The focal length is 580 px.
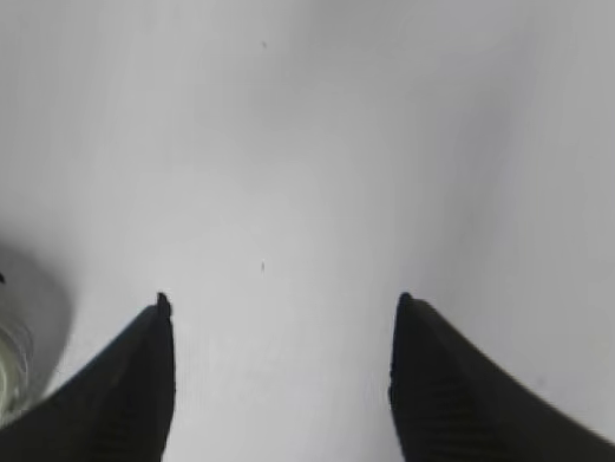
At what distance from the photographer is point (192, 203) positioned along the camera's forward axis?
286 millimetres

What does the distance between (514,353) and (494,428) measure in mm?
244

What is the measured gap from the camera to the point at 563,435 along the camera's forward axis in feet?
0.247

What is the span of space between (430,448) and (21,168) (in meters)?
0.249

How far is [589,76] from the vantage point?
0.292 metres

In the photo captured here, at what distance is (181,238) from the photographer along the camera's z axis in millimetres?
287

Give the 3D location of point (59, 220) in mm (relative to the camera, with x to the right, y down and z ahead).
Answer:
(-122, -5, 283)

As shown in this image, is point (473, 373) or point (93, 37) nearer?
point (473, 373)

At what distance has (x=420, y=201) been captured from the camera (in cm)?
29.3

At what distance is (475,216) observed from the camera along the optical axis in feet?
0.968

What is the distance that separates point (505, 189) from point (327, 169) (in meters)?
0.090

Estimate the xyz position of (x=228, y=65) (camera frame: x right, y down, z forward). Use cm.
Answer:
(-3.9, -8.1, 28.0)

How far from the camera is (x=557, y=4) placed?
0.288 meters

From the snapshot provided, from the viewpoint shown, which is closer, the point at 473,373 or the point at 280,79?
the point at 473,373

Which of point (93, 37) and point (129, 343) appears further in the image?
point (93, 37)

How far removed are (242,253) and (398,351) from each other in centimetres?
18.1

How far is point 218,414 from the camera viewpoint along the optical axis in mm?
298

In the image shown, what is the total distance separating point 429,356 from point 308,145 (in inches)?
7.89

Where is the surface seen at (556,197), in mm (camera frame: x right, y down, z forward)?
(125, -17, 297)

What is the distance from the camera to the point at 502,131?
292 mm
